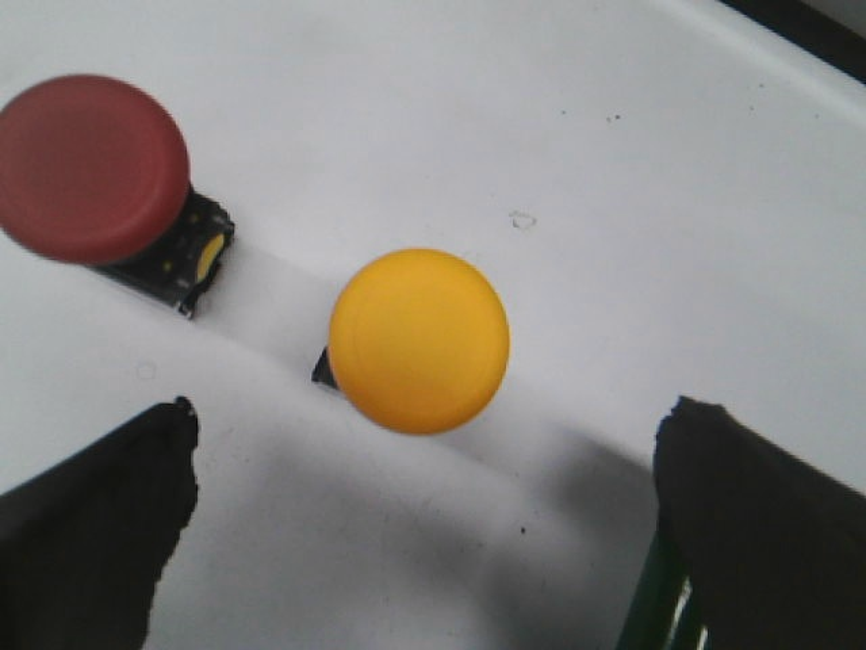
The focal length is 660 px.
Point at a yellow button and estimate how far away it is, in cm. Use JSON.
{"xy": [420, 324], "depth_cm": 13.8}
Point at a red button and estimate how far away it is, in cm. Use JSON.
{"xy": [95, 161], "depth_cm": 13.2}
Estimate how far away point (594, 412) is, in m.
0.218
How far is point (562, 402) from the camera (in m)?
0.217
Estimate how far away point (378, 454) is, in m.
0.203
